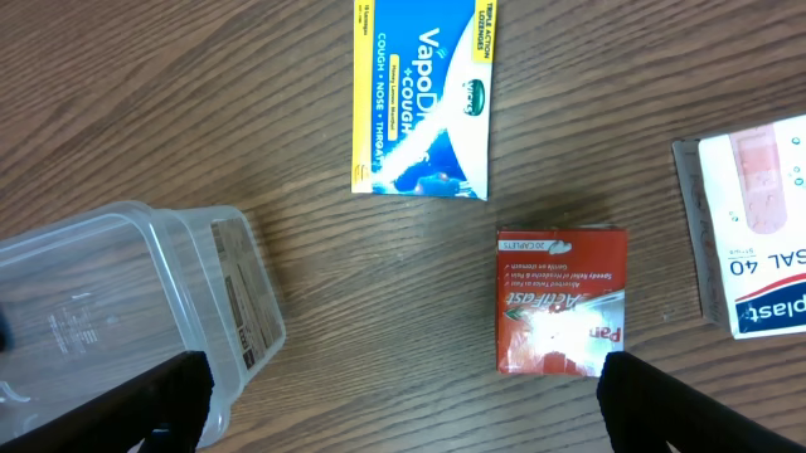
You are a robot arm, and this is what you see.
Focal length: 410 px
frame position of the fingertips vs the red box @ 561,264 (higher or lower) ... lower
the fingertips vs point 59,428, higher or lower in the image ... higher
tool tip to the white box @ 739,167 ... 8.3 in
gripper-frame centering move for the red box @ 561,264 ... right 3.5 in, down 1.7 in
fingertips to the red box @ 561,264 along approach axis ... 5.0 in
